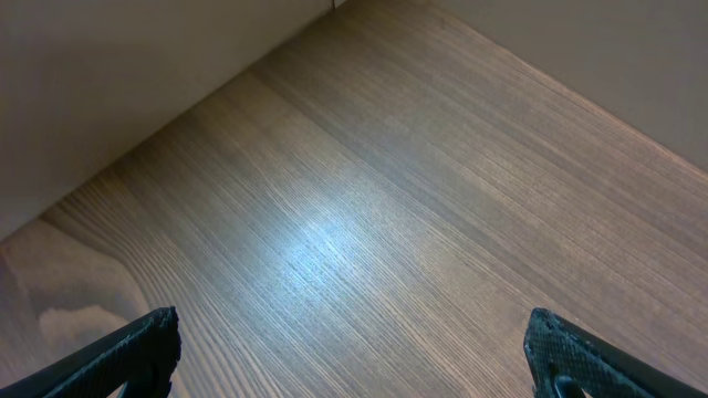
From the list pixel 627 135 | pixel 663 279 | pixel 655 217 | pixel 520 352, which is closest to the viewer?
pixel 520 352

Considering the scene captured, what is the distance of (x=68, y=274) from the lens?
41.2 centimetres

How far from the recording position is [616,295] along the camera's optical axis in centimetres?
37.1

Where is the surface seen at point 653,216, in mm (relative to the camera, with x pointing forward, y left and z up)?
(405, -339, -18)

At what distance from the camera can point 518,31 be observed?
49.9 cm

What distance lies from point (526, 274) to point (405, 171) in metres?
0.18

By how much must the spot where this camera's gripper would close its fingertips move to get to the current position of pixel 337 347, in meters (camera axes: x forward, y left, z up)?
(0.266, 0.017, -0.115)

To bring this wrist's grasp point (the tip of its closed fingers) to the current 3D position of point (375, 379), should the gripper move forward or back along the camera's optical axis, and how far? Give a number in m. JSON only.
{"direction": "forward", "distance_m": 0.253}

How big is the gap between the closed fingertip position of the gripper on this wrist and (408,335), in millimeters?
292

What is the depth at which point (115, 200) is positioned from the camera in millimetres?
448

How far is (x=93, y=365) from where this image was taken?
65 mm

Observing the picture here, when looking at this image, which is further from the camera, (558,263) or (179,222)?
(179,222)

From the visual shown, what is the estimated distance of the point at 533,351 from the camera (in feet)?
0.30

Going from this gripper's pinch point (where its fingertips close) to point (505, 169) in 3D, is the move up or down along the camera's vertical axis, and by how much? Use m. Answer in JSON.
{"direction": "up", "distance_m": 0.071}

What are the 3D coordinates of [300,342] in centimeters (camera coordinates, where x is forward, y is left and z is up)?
(36.5, 5.7, -14.5)

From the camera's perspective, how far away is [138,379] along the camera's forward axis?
82mm

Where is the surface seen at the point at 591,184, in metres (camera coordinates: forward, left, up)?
(0.425, -0.281, 0.019)

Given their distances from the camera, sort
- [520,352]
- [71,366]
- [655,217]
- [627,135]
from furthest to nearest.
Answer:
1. [627,135]
2. [655,217]
3. [520,352]
4. [71,366]

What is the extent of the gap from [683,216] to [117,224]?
0.66 meters

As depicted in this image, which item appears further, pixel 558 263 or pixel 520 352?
pixel 558 263

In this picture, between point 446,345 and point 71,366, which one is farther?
point 446,345

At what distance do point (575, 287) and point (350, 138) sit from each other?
12.13 inches

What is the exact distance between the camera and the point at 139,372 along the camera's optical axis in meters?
0.08

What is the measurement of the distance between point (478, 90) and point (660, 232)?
0.27 metres

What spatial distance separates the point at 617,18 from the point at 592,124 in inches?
4.90

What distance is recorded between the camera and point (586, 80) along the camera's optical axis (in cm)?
46.4

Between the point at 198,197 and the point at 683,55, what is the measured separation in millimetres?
556
